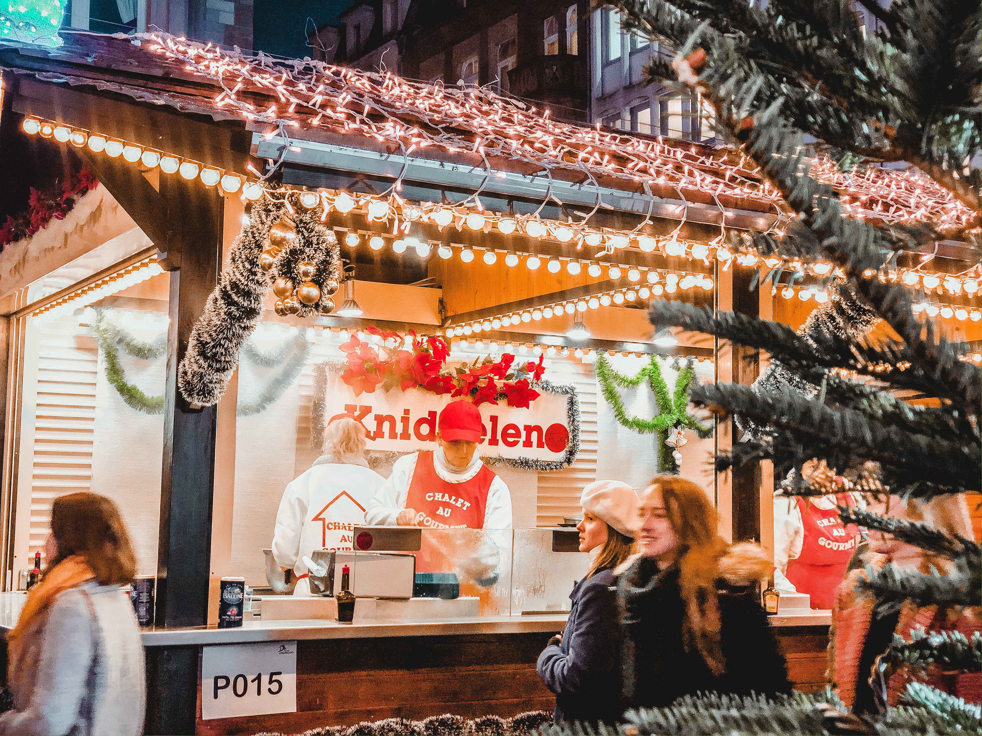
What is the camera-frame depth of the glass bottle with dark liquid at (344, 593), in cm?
456.6
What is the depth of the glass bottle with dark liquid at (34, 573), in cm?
569.9
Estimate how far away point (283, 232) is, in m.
4.168
